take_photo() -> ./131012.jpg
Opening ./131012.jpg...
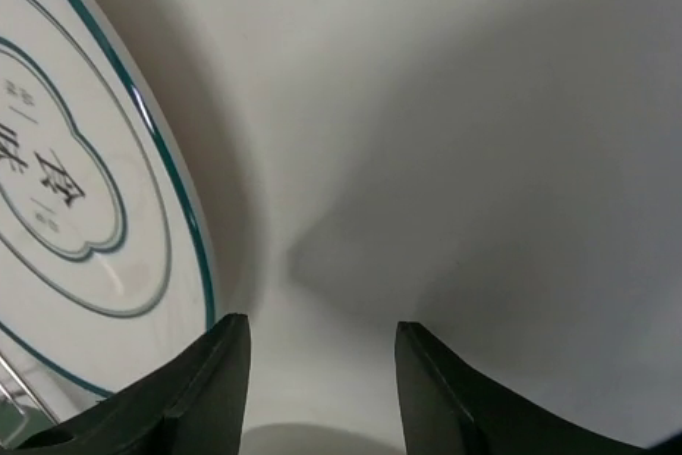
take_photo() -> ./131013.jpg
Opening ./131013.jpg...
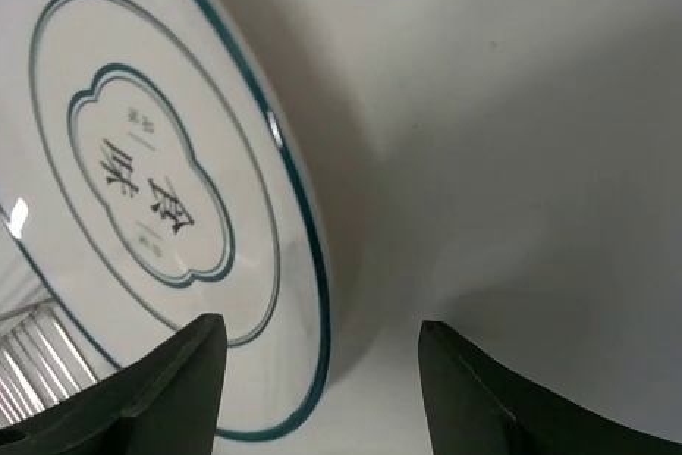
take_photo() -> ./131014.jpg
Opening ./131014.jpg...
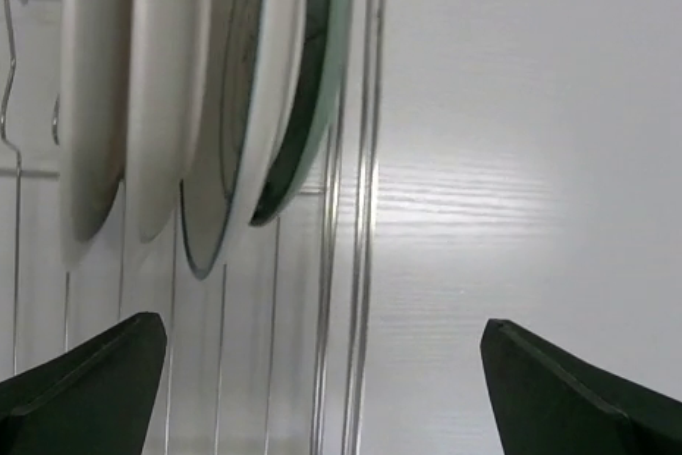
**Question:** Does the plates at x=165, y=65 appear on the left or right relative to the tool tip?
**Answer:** Left.

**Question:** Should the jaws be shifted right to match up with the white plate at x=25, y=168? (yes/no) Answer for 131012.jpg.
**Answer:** No.

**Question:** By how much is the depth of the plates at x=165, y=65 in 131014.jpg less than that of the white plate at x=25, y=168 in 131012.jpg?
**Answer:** 3.8 cm.

